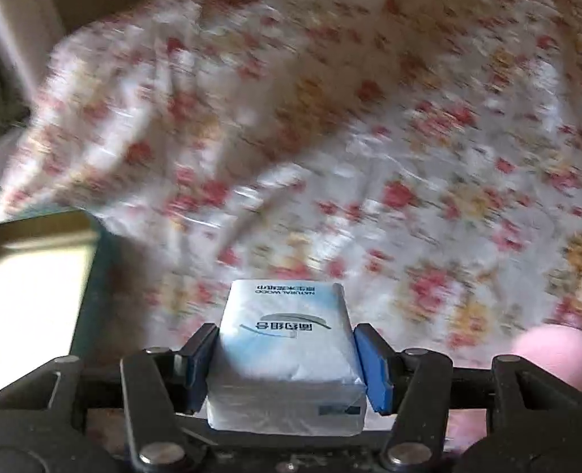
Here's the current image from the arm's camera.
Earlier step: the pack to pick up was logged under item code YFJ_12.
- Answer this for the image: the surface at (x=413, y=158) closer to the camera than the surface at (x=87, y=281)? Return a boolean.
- False
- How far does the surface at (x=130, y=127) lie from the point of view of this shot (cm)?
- ~32.8 centimeters
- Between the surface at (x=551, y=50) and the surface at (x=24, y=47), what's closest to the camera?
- The surface at (x=551, y=50)
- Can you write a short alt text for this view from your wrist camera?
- A robot gripper holds a pale plastic-wrapped pack over a flowered cloth.
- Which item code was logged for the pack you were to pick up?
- YFJ_12
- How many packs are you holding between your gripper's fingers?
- There is one pack between the fingers.
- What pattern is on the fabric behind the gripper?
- Red and yellow flowers
